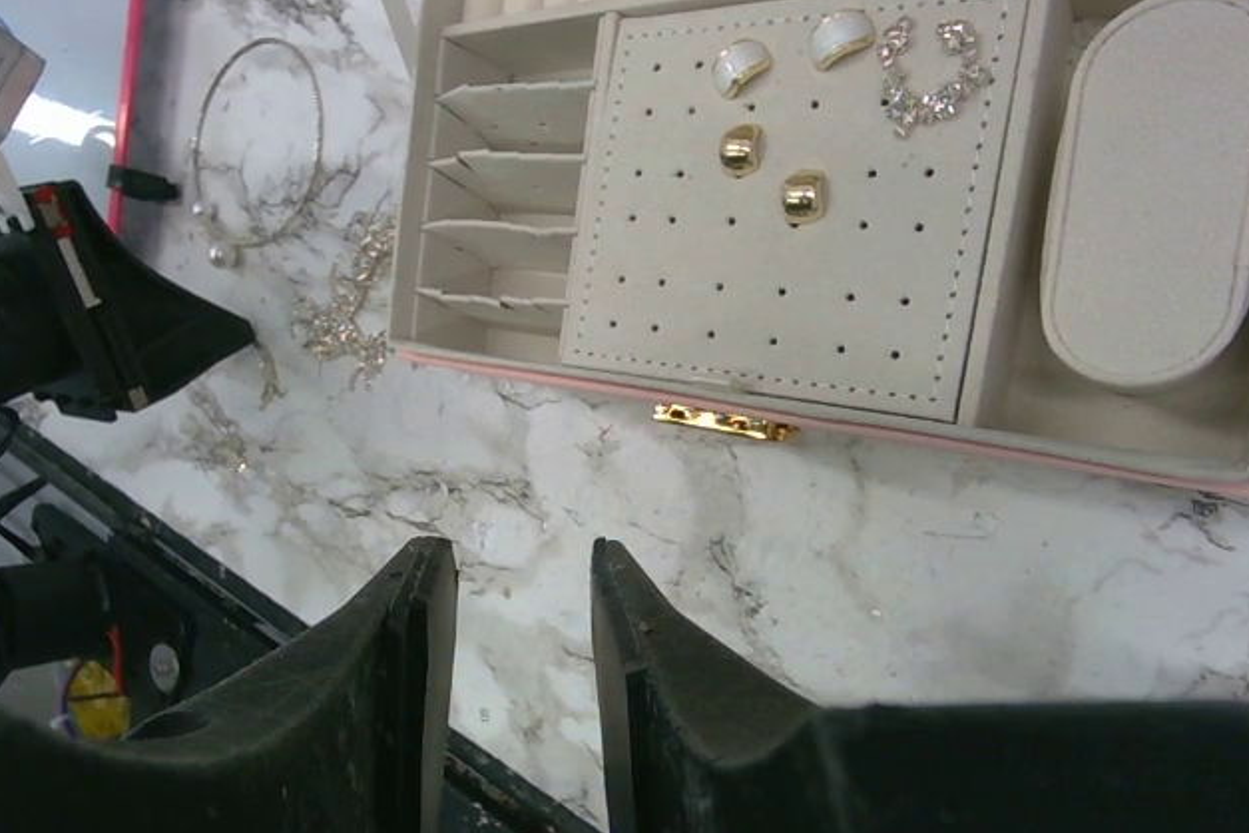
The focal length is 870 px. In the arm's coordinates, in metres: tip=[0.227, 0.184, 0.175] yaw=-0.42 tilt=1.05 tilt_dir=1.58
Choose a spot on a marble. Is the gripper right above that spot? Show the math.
Marble: pixel (913, 574)
Going straight down, the gripper lands at: (835, 515)
Offset right in the image ≈ 0.023 m
Offset up in the image ≈ -0.018 m
Image right, in the arm's axes = (cos(yaw), sin(yaw)) = (cos(-0.42), sin(-0.42)) = (0.913, -0.408)
Image up, in the arm's axes = (-sin(yaw), cos(yaw)) = (0.408, 0.913)
Move = offset right × image right + offset up × image up = 0.023 × (0.913, -0.408) + (-0.018) × (0.408, 0.913) = (0.014, -0.026) m
Goal = tip + move = (0.227, 0.184) + (0.014, -0.026) = (0.241, 0.158) m
Distance to move = √(0.014² + (-0.026)²) = 0.030 m
Lined up (within 0.02 m)? 0.030 ≥ 0.02, so no
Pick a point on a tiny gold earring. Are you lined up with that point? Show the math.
Tiny gold earring: pixel (742, 142)
Going straight down, the gripper lands at: (835, 515)
Offset right in the image ≈ 0.008 m (as if seen from straight overhead; perspective puts the point's pixel left of the landing spot)
Offset up in the image ≈ 0.095 m
Image right, in the arm's axes = (cos(yaw), sin(yaw)) = (cos(-0.42), sin(-0.42)) = (0.913, -0.408)
Image up, in the arm's axes = (-sin(yaw), cos(yaw)) = (0.408, 0.913)
Move = offset right × image right + offset up × image up = 0.008 × (0.913, -0.408) + 0.095 × (0.408, 0.913) = (0.046, 0.083) m
Goal = tip + move = (0.227, 0.184) + (0.046, 0.083) = (0.273, 0.267) m
Distance to move = √(0.046² + 0.083²) = 0.095 m
Lined up (within 0.02 m)? 0.095 ≥ 0.02, so no
